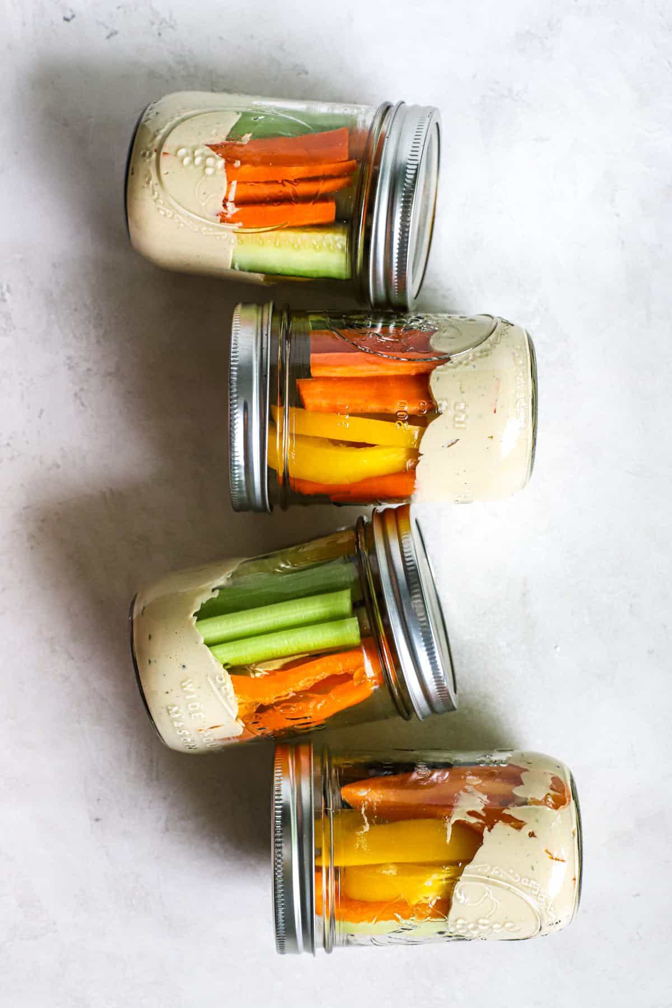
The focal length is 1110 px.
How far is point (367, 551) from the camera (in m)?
0.479
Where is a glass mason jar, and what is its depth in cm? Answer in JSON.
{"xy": [294, 640], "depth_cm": 46.4}
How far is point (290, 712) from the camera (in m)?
0.477
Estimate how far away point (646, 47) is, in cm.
54.8
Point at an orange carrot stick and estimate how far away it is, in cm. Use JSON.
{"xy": [435, 791], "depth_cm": 48.4}
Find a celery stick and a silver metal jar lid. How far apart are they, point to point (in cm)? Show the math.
Celery stick: pixel (280, 587), depth ≈ 47.5 cm
Silver metal jar lid: pixel (249, 406), depth ≈ 47.1 cm
Gap in the image plane ≈ 7.8 cm
Depth gap = 47.5 − 47.1 = 0.4 cm
Distance = √(gap in the image plane² + depth gap²) = √(7.8² + 0.4²) = 7.8 cm
